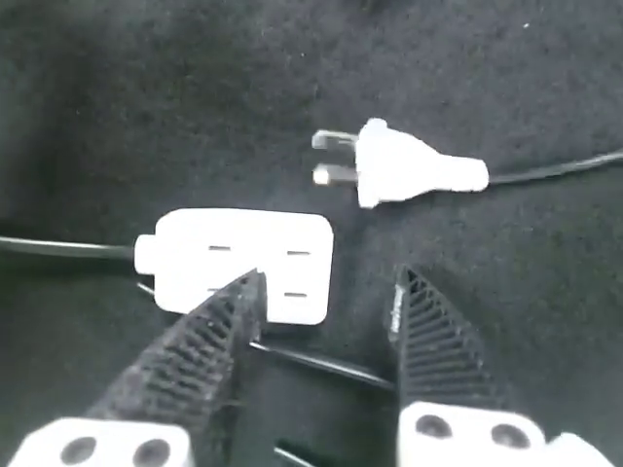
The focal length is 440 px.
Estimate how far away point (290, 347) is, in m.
0.144
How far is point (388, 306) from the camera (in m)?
0.142
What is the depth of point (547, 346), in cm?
14.3
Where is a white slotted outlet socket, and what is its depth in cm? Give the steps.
Pixel: (233, 237)
Edge pixels: (135, 256), (330, 271)
Span in pixels = sqrt((330 - 135)^2 + (271 - 256)^2) = 196 px
True span ≈ 6.1 cm
Distance = focal length * true span / span in pixels = 440 * 6.1 / 196 = 13.7 cm
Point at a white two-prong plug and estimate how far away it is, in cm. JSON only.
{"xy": [410, 169], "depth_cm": 13.0}
